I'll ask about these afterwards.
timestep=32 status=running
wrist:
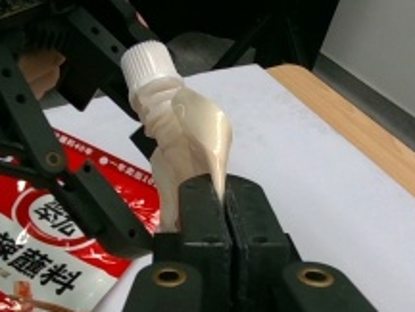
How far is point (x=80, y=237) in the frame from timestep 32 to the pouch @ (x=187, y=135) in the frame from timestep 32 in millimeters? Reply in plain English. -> That's roughly 244mm.
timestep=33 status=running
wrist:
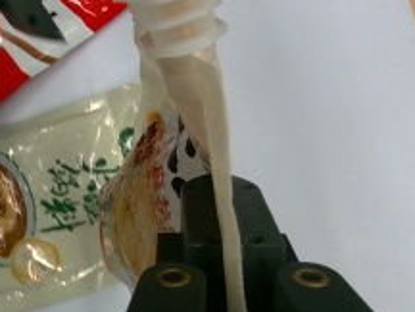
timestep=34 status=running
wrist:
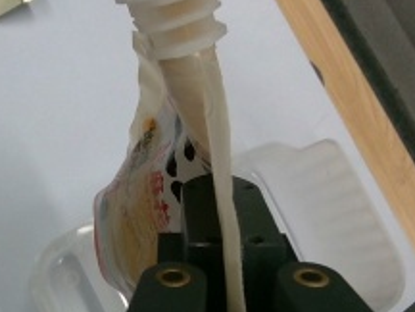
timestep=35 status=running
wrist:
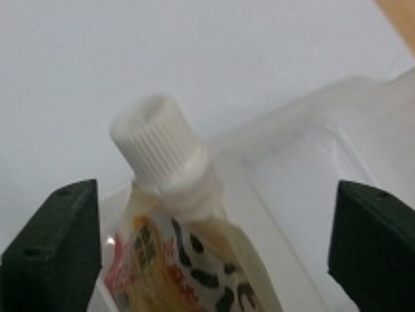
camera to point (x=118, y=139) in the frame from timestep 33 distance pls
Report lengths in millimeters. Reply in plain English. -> Somewhere near 286mm.
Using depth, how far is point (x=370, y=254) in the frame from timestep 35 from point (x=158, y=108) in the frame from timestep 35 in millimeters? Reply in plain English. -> About 54mm, straight-line.
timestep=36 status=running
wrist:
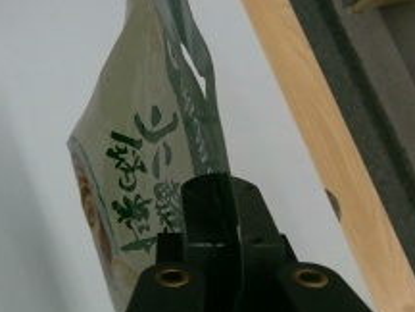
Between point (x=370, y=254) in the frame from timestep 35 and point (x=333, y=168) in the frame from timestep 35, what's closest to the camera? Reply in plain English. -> point (x=370, y=254) in the frame from timestep 35
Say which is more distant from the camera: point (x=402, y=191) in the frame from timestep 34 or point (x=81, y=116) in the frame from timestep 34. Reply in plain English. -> Point (x=402, y=191) in the frame from timestep 34, I'd say.
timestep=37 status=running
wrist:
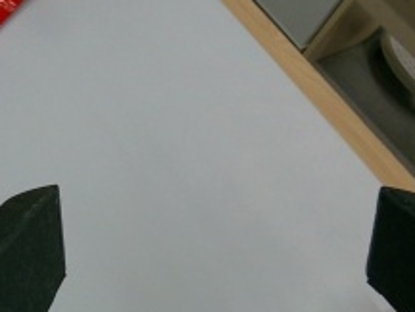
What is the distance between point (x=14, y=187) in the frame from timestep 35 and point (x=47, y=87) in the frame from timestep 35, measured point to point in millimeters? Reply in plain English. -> Estimated: 69mm.
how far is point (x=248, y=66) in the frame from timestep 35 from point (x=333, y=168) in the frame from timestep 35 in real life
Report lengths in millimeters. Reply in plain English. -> Just about 99mm.
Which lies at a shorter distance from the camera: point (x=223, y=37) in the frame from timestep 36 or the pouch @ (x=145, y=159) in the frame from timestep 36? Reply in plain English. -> The pouch @ (x=145, y=159) in the frame from timestep 36, I think.
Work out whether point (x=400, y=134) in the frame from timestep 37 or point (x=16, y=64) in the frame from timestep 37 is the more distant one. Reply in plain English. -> I think point (x=400, y=134) in the frame from timestep 37.
